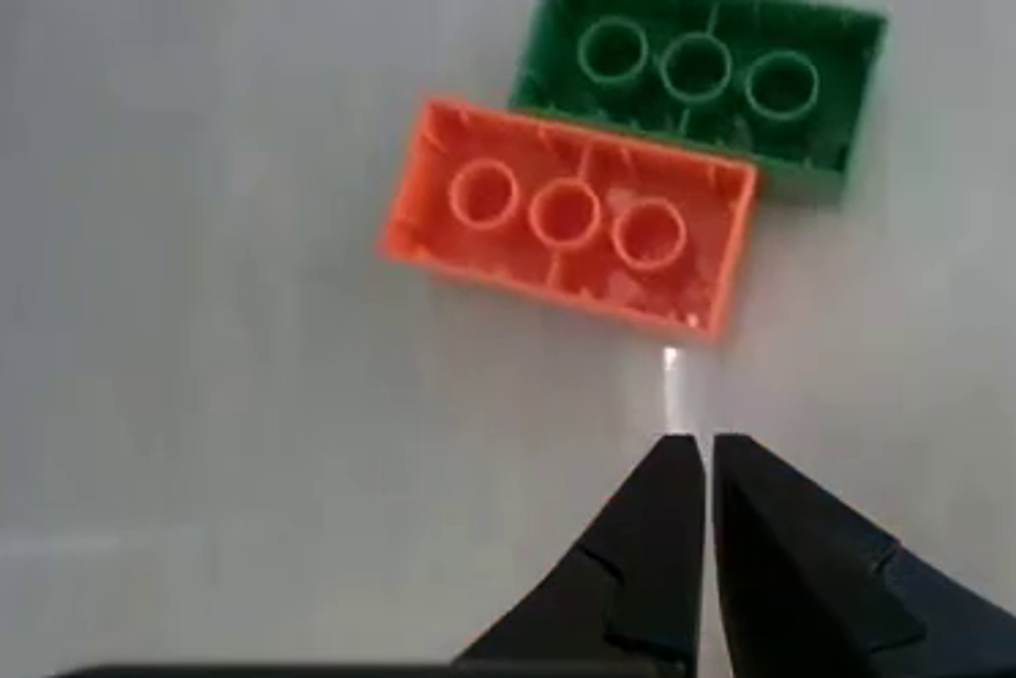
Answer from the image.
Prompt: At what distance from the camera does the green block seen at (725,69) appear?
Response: 16 centimetres

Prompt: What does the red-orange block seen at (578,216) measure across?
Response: 3 centimetres

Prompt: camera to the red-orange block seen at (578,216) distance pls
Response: 16 centimetres

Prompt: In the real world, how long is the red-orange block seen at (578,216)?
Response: 6 centimetres

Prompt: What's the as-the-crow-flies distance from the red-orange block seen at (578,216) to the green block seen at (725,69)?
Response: 4 centimetres

